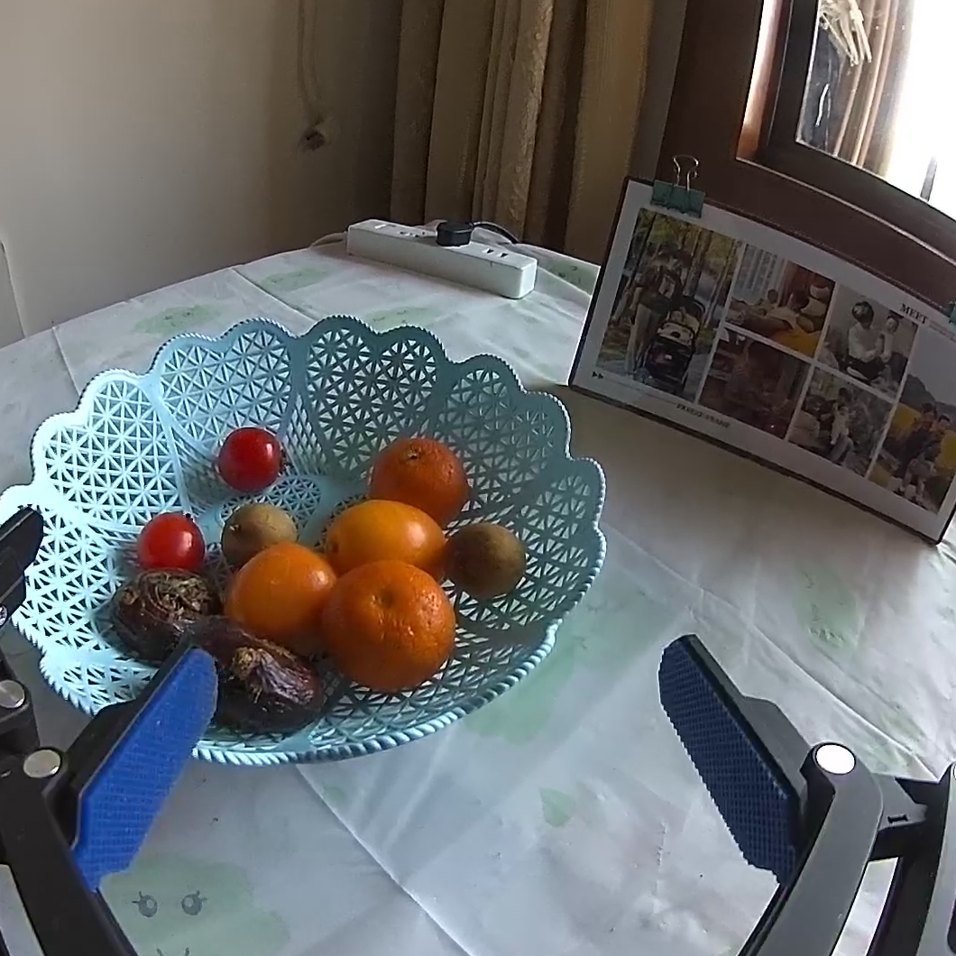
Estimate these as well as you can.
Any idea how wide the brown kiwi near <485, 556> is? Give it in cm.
3

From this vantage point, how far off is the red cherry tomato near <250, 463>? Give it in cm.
23

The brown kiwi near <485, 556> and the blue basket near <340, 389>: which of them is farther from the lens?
blue basket

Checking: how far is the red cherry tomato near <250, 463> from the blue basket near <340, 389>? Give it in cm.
6

